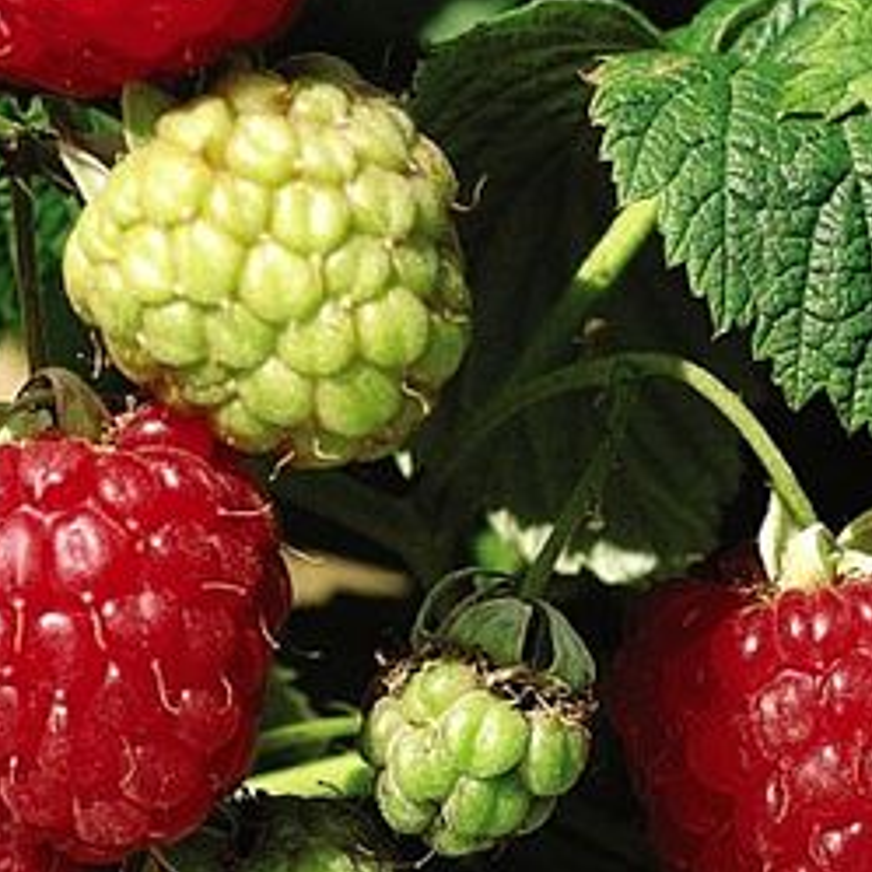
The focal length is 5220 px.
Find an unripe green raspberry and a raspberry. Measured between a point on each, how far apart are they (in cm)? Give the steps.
Unripe green raspberry: pixel (281, 267), depth ≈ 21.3 cm
Raspberry: pixel (849, 779), depth ≈ 23.6 cm
Gap in the image plane ≈ 3.4 cm
Depth gap = 23.6 - 21.3 = 2.3 cm
Straight-line distance = √(gap in the image plane² + depth gap²) = √(3.4² + 2.3²) = 4.1 cm
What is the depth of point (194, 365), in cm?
21.6
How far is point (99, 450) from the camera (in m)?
0.22
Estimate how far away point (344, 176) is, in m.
0.21
